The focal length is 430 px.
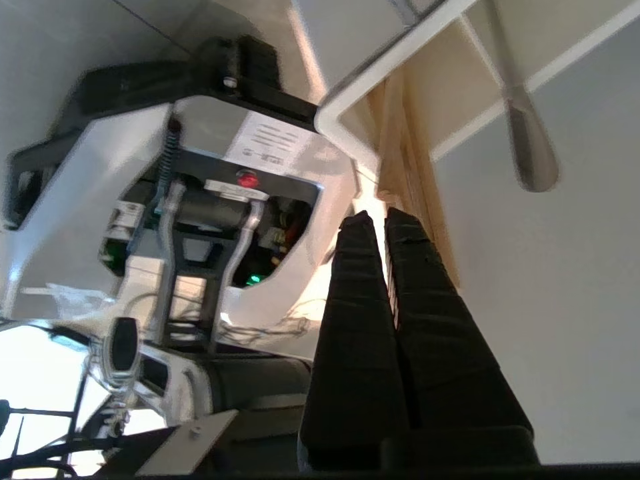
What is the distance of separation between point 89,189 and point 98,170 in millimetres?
40

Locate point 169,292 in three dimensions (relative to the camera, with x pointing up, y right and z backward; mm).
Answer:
(-95, -271, -793)

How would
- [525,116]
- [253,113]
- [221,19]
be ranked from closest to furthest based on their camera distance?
1. [525,116]
2. [253,113]
3. [221,19]

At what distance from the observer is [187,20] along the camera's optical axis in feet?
2.36

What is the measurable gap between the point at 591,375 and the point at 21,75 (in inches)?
34.97

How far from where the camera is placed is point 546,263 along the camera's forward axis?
206mm

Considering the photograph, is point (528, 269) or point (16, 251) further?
point (16, 251)

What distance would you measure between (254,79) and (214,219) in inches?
10.37

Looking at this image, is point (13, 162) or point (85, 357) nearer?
point (13, 162)

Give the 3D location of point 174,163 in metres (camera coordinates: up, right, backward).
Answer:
(0.107, -0.203, -0.619)

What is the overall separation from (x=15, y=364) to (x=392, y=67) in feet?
5.43

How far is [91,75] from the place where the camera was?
0.69m

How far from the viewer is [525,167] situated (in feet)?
0.68

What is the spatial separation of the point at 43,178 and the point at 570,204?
2.292 ft

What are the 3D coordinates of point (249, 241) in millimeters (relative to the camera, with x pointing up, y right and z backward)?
(-2, -136, -844)

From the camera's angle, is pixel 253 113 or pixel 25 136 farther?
pixel 25 136

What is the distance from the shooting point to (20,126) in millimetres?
808

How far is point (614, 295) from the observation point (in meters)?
0.18

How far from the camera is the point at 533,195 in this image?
215 mm

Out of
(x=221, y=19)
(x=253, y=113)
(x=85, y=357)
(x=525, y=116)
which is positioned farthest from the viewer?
(x=85, y=357)

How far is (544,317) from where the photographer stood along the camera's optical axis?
0.20 m

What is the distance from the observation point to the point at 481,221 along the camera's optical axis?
23.2 centimetres

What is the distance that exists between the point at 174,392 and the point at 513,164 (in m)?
0.49
